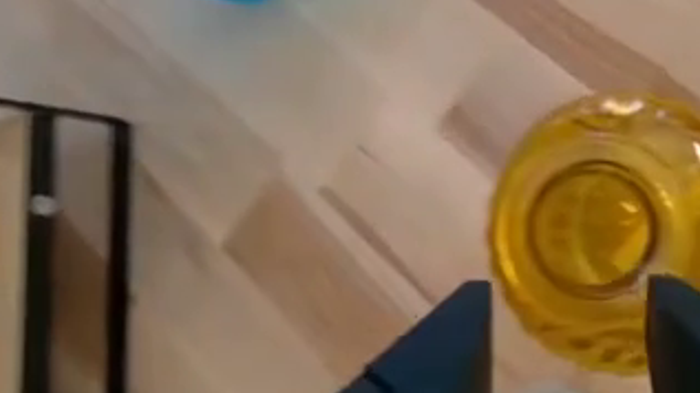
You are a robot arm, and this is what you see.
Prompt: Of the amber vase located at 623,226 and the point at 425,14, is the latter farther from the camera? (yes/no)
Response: yes

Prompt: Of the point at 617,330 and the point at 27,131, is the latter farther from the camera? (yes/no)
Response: yes

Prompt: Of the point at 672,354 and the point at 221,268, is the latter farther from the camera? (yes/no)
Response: yes

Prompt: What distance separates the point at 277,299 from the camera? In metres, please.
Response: 0.281 metres

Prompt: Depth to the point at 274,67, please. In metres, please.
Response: 0.286 metres

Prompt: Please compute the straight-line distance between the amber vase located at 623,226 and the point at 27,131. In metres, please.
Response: 0.233 metres

